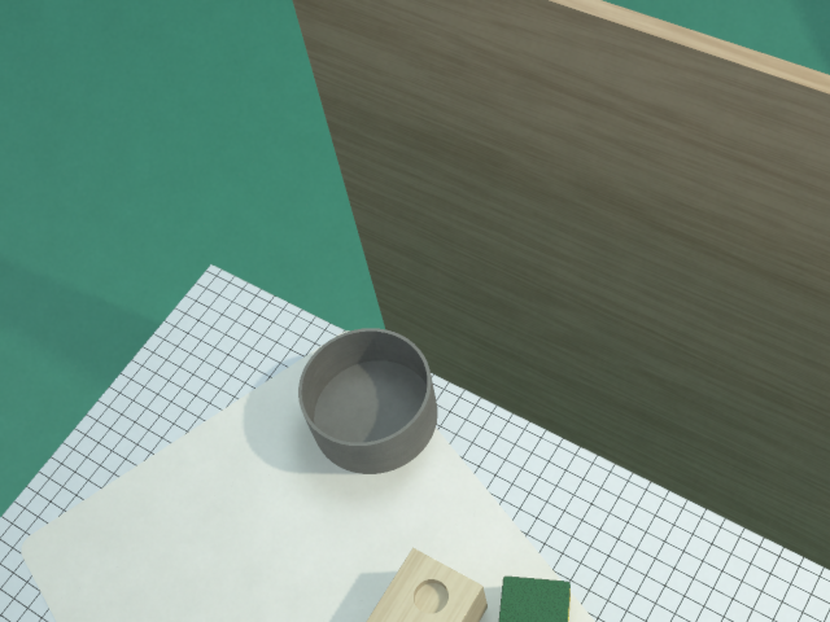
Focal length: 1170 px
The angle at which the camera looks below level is 56 deg.
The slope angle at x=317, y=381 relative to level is 89 deg.
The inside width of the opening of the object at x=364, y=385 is 13 centimeters.
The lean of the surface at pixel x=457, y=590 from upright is 90 deg.
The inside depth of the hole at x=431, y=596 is 1 centimeter.
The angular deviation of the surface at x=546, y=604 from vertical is 90 deg.
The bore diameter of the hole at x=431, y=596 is 3 centimeters.
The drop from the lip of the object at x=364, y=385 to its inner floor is 6 centimeters.
